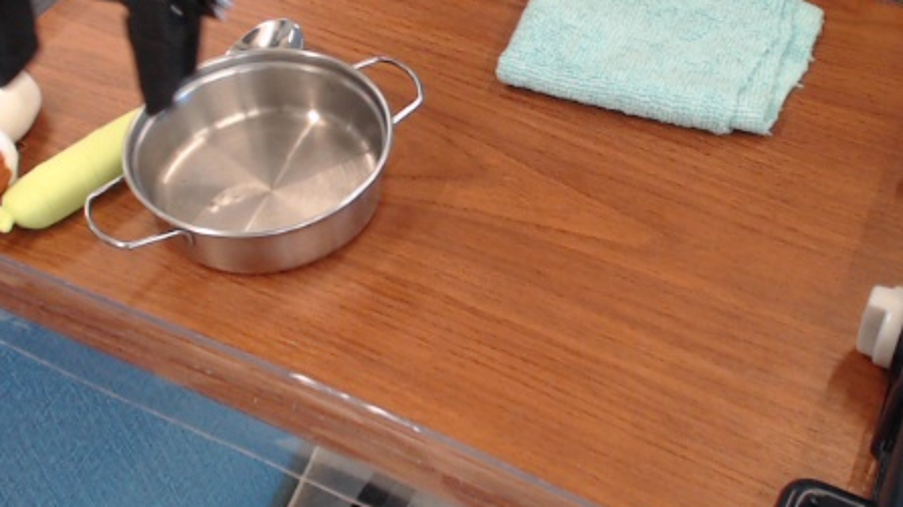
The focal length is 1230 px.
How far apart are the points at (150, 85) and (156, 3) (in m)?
0.04
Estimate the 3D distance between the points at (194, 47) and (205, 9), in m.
0.03
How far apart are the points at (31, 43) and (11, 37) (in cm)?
1.4
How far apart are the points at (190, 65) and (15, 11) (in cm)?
6.0
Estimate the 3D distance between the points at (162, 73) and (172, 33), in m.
0.02
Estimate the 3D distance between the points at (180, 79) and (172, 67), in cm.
2.4
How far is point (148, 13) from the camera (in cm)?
37.6
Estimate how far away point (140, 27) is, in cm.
38.0
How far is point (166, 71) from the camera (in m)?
0.39
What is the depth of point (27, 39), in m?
0.42
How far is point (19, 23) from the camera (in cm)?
41.5
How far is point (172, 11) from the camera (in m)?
0.38
